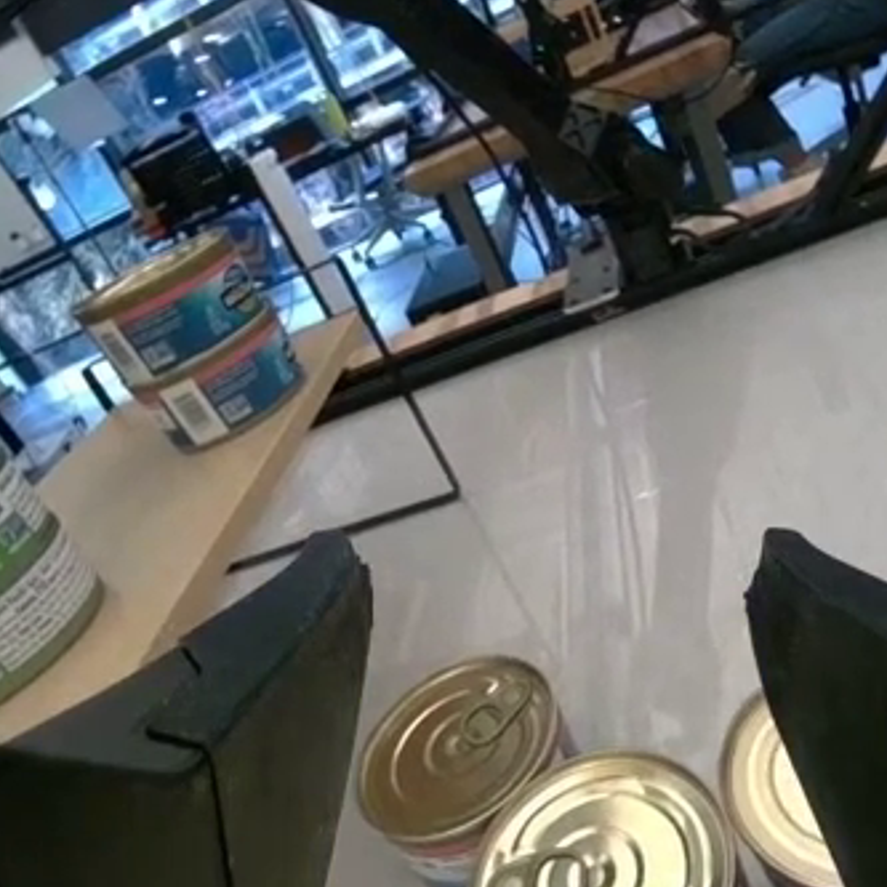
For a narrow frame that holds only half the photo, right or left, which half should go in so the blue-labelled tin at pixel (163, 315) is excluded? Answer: Right.
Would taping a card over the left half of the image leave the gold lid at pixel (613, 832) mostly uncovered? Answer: Yes.
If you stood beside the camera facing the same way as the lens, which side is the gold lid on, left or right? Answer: Right.
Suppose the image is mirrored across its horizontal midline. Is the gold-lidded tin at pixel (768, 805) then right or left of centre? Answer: Right.
